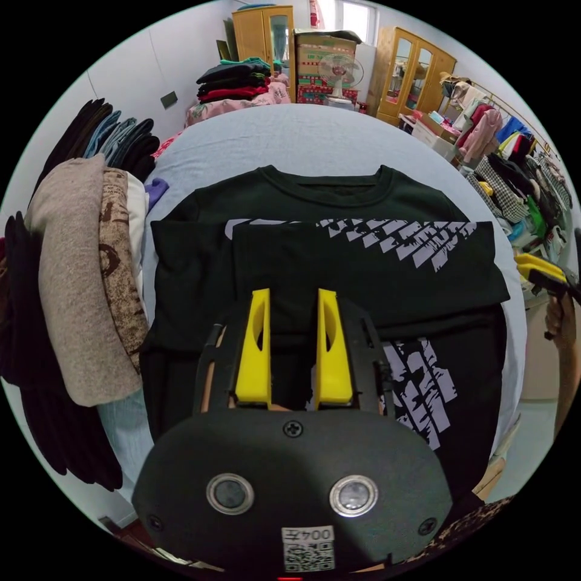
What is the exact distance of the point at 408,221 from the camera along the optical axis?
20.0 cm

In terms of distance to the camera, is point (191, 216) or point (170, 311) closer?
point (170, 311)

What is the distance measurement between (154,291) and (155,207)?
18.0 centimetres

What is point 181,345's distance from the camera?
150 millimetres

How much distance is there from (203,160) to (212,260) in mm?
273

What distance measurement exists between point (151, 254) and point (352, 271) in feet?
0.933

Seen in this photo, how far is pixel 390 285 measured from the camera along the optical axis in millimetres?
168

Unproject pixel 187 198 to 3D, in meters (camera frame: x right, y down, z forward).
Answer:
(-0.157, -0.147, 0.203)

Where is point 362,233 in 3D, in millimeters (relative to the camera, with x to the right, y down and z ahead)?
(85, -76, 188)

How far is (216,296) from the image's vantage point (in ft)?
0.546

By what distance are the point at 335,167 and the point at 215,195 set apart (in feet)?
0.667

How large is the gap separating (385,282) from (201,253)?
21.2cm

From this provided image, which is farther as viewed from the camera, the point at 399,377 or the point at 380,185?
the point at 380,185

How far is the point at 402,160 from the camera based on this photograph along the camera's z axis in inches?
9.86

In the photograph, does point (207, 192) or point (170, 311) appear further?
point (207, 192)

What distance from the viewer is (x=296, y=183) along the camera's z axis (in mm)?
220

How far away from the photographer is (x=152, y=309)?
183mm

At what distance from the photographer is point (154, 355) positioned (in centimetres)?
14.2

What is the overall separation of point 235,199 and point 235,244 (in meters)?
0.085

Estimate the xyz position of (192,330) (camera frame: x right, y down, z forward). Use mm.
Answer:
(-103, 35, 157)

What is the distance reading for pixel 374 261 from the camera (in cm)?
17.6
